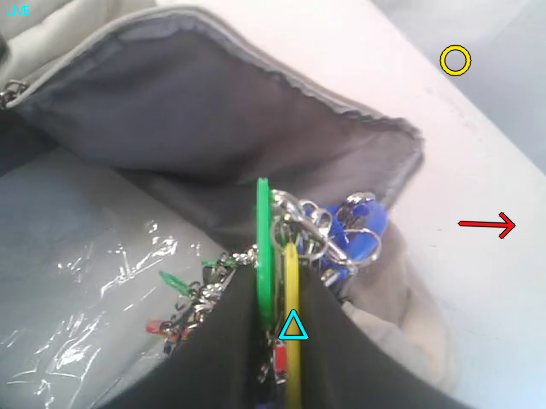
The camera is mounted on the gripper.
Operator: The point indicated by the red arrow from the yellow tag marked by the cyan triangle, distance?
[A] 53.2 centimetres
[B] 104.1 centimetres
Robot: A
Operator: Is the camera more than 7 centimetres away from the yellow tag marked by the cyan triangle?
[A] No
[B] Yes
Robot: B
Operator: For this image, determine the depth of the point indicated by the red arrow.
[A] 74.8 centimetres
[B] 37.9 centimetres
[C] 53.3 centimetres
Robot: C
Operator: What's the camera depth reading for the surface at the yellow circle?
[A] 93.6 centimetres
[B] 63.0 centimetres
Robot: B
